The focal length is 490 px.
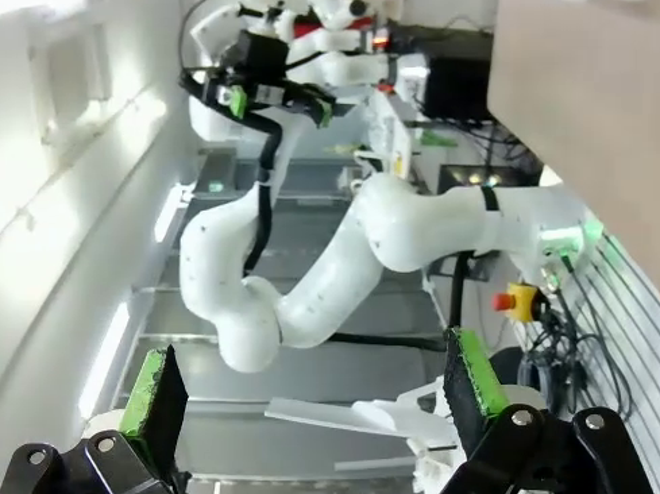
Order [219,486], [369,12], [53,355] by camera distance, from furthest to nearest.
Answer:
[219,486] → [53,355] → [369,12]

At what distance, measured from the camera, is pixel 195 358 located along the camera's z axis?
3.896m

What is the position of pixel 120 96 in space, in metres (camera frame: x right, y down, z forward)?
(-1.509, -1.092, 3.222)

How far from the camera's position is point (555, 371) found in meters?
0.839

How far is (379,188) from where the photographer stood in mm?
829

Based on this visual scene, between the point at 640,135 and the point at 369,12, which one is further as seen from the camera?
the point at 369,12

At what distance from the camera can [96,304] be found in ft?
9.988

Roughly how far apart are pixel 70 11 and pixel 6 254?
1501 mm

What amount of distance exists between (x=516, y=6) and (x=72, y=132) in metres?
2.616

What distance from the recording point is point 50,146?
2325 millimetres

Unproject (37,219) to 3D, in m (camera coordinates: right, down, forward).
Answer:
(-1.498, -0.135, 2.205)

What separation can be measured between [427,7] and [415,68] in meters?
1.293

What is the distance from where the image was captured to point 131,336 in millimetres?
3577

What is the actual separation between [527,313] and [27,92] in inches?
94.18

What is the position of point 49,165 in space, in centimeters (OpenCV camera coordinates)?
(-151.1, -43.7, 232.5)

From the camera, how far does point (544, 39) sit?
65.2 centimetres

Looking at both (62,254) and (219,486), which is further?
(219,486)

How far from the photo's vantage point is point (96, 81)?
279.1 cm

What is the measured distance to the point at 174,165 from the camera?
15.643 feet

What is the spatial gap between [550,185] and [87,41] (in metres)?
2.859

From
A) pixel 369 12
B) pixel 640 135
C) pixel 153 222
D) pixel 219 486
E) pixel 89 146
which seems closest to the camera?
pixel 640 135

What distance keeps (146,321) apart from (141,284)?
0.327 meters

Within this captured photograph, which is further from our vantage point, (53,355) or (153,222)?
(153,222)
